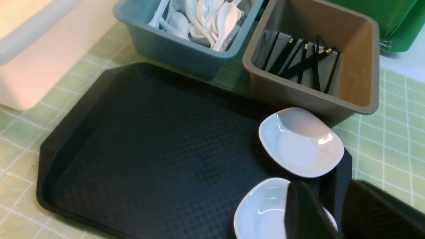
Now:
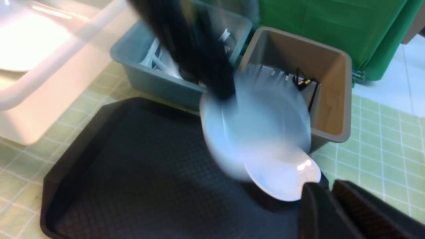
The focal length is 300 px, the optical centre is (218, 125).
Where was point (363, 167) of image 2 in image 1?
[388, 143]
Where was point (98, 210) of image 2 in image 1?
[99, 182]
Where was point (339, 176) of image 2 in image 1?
[362, 153]
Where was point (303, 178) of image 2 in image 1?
[325, 153]
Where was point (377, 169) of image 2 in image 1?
[403, 146]
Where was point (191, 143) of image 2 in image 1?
[201, 114]
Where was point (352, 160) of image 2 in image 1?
[376, 135]
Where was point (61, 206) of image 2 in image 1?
[60, 177]
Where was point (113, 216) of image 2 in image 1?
[116, 189]
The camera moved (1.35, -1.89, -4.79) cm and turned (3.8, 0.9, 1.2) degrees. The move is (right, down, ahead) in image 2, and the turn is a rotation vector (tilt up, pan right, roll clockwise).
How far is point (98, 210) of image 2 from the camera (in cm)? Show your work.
Match in image 1: (99, 182)
Lens distortion: small
Corrected for the turn = (99, 182) rotated by (-3.8, -0.9, -1.2) degrees = (93, 206)
Disparity in x = 93 - 98 = -5 px, too small to triangulate
Estimated depth ~ 45.6 cm
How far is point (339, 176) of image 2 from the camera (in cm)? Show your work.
Match in image 1: (362, 153)
Lens distortion: small
Corrected for the turn = (362, 153) rotated by (-3.8, -0.9, -1.2) degrees = (358, 170)
Disparity in x = 358 - 339 = 19 px
Pixels from centre = 358 - 218 = 140 px
Depth = (focal length * move right - pixels from centre * move ahead) / disparity = (300 * 1.35 - 140 * (-4.79)) / 19 = (405 - (-670.6)) / 19 = 1075.6 / 19 = 56.6 cm
